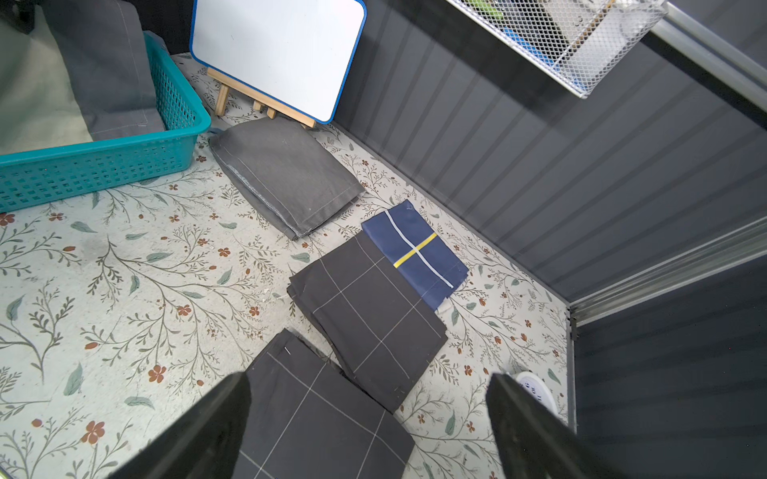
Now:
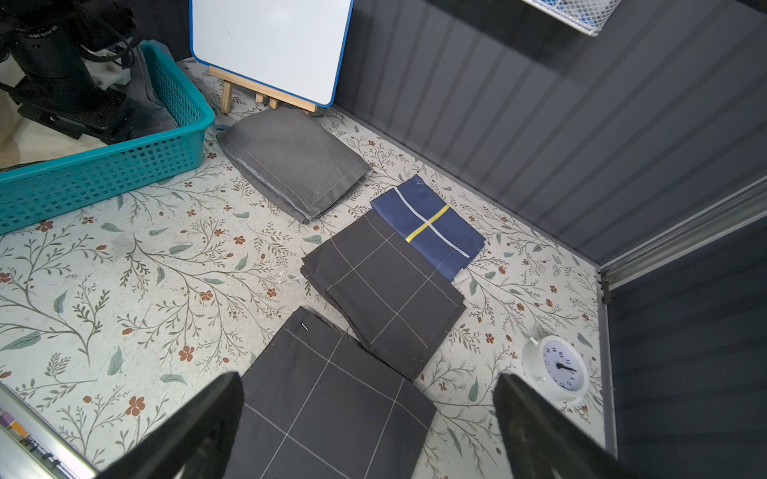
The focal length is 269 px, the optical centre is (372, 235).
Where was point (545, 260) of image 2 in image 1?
[521, 295]
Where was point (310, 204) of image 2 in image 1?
[301, 221]
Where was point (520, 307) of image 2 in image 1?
[497, 340]
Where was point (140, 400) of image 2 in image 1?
[100, 426]
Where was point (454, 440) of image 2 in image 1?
[429, 475]
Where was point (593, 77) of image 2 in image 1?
[577, 131]
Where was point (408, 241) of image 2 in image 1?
[395, 266]
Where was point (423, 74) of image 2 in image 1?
[421, 104]
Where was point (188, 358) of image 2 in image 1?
[159, 379]
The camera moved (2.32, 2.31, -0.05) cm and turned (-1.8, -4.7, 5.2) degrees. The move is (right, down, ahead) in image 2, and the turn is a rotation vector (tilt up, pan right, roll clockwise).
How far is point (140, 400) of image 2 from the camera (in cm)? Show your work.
Same point in image 1: (100, 426)
Lens distortion: small, but non-square pixels can throw off triangulation
Estimated depth ~ 30.6 cm
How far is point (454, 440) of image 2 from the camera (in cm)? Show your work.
Same point in image 1: (429, 475)
Lens distortion: small, but non-square pixels can throw off triangulation
Estimated depth ~ 36.5 cm
